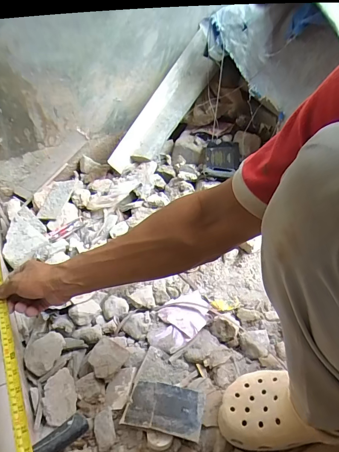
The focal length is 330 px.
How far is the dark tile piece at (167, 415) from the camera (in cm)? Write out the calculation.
Endpoints: (126, 405), (202, 423)
Actual size ≈ 12.3 cm
Size in the image = sqrt((202 - 126)^2 + (423 - 405)^2) = 78 px
Distance = focal length * actual size / size in the image = 330 * 12.3 / 78 = 52.0 cm
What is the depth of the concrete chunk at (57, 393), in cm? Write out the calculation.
Endpoints: (56, 372), (62, 423)
Actual size ≈ 8.6 cm
Size in the image = sqrt((62 - 56)^2 + (423 - 372)^2) = 51 px
Distance = focal length * actual size / size in the image = 330 * 8.6 / 51 = 55.6 cm
